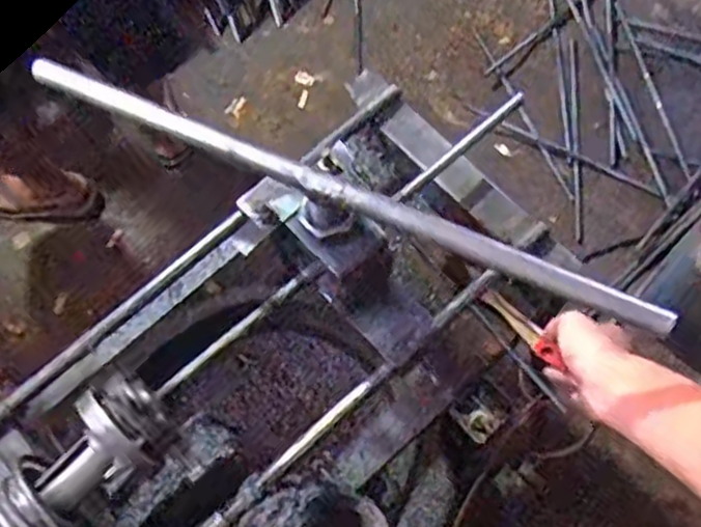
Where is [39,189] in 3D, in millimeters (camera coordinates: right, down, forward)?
(-613, -146, 1469)

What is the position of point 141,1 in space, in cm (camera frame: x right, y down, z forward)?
(-43.5, -54.5, 154.9)

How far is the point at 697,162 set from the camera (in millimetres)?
1506

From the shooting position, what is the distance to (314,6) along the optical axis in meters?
1.673

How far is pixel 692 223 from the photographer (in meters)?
1.347

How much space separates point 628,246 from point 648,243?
0.037 metres

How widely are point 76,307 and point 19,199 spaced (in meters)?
0.240

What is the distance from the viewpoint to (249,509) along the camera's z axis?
0.629 meters

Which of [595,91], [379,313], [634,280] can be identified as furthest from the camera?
[595,91]

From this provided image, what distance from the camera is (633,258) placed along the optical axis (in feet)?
4.640

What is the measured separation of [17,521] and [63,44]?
1.132 m

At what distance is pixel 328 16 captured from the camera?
5.449 ft

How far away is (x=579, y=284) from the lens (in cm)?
47.7

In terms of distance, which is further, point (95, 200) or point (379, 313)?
point (95, 200)

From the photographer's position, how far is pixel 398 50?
1633 mm

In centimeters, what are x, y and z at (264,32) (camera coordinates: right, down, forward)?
(-18.9, -50.9, 164.4)

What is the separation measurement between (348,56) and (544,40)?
1.384 feet

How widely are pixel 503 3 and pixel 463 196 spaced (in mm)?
1094

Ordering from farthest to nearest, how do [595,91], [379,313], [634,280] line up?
[595,91], [634,280], [379,313]

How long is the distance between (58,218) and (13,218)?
0.090m

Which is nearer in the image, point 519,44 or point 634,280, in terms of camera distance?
point 634,280

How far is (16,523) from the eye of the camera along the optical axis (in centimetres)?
57.6

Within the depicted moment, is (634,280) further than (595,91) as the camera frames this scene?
No
